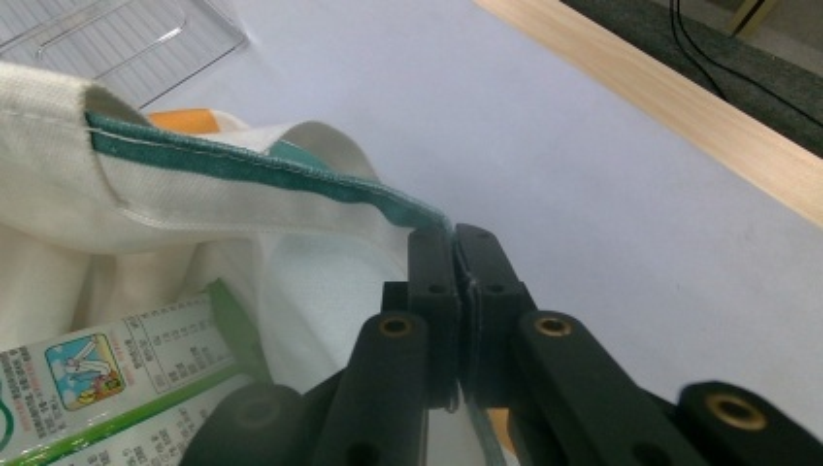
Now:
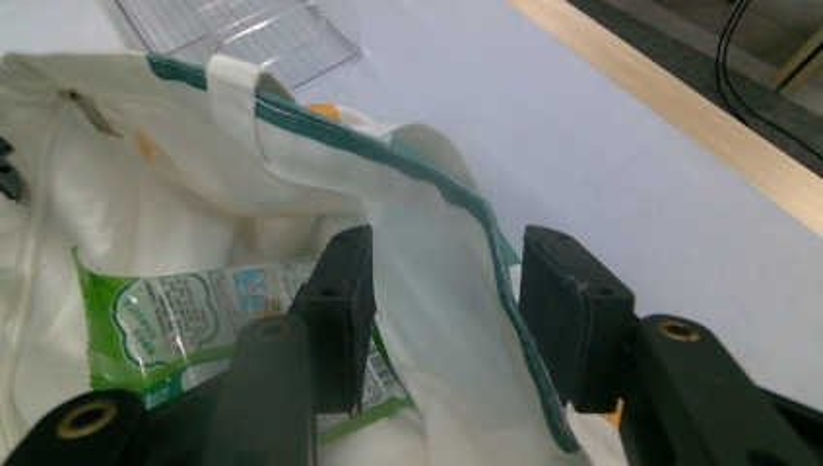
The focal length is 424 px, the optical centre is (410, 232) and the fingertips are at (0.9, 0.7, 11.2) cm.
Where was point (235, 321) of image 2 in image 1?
[43, 416]
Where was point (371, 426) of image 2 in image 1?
out of view
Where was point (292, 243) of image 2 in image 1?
[163, 283]
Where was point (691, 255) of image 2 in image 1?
[637, 239]
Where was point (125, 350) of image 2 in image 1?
out of view
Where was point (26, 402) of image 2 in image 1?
out of view
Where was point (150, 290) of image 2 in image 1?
out of view
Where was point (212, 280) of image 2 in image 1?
[8, 366]
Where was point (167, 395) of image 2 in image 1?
out of view
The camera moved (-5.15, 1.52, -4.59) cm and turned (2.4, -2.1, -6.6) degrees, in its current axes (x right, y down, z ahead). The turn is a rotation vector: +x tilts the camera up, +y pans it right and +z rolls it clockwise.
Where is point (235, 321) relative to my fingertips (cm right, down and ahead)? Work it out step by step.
Same point in image 1: (43, 416)
Lens distortion: small
With the camera's turn undone = (43, 416) rotated by (-2.4, 2.1, 6.6) degrees = (44, 389)
Disparity in x = 44 - 235 = -191 px
Pixels from centre = 44 - 410 = -366 px
Depth = (focal length * move right - pixels from centre * move ahead) / disparity = (424 * (-5.15) - (-366) * (-4.59)) / (-191) = (-2183.6 - 1679.94) / (-191) = -3863.54 / (-191) = 20.2 cm
Right of the camera = (x - centre x) * depth / focal length = (235 - 410) * 20.2 / 424 = -8.3 cm
Down from the camera = (y - centre y) * depth / focal length = (321 - 232) * 20.2 / 424 = 4.2 cm
Offset = (right, down, depth) - fingertips = (-8.3, 4.2, 20.2) - (0.9, 0.7, 11.2) = (-9.2, 3.5, 9.0) cm
Between the fingers? no
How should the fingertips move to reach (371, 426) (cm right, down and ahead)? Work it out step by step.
Same point in image 1: out of view, so can't triangulate
Estimated depth: about 22.5 cm
Right of the camera = (x - centre x) * depth / focal length = (371 - 410) * 22.5 / 424 = -2.1 cm
Down from the camera = (y - centre y) * depth / focal length = (426 - 232) * 22.5 / 424 = 10.3 cm
Offset = (right, down, depth) - fingertips = (-2.1, 10.3, 22.5) - (0.9, 0.7, 11.2) = (-3.0, 9.6, 11.3) cm
Between the fingers? no
